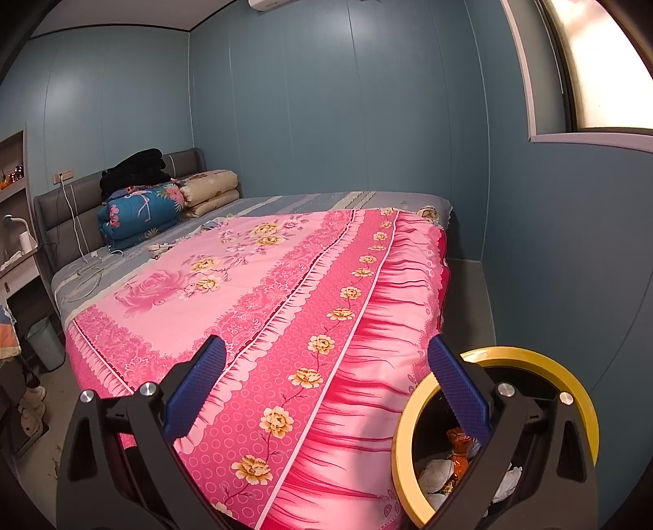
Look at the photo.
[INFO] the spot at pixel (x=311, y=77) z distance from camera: 1517 mm
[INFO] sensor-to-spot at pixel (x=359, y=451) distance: 249 mm
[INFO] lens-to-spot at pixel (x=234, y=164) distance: 2161 mm
